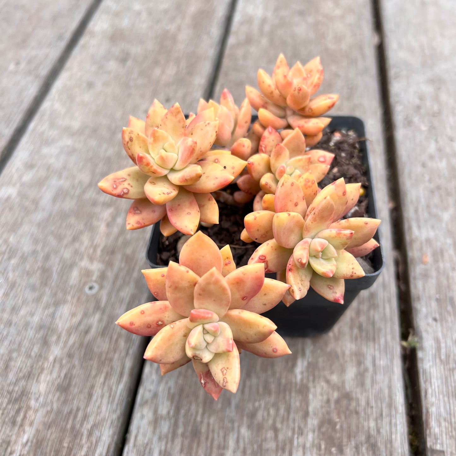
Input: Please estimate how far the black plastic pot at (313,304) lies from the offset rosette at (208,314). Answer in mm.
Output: approx. 57mm
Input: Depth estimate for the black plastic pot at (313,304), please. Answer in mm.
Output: approx. 195mm
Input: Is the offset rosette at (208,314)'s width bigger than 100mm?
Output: no
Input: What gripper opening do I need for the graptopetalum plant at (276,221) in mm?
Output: approx. 114mm
